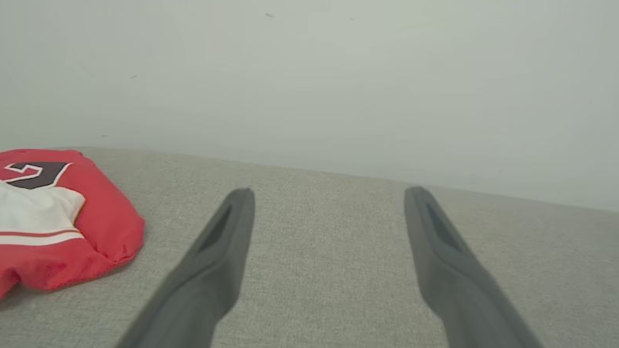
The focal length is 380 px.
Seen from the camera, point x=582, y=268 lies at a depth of 34 cm.
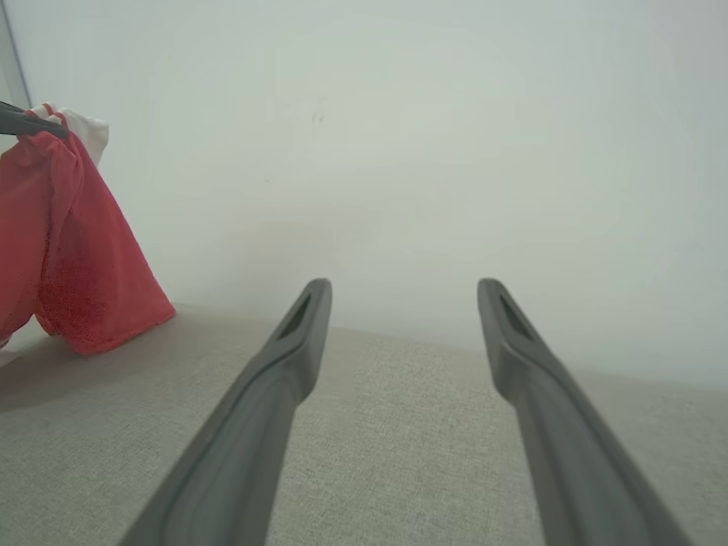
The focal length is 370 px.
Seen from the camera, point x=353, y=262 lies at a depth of 60 cm.
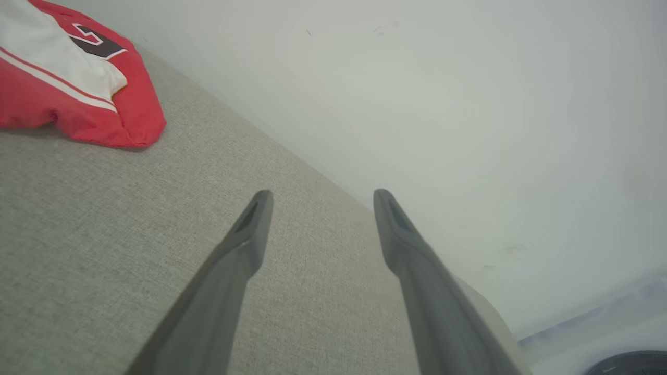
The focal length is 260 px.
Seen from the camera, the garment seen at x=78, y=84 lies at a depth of 22 cm.
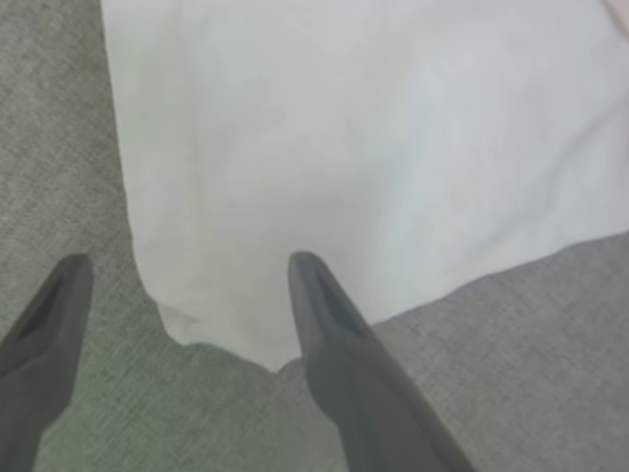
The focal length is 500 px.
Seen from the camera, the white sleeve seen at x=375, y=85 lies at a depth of 13 cm.
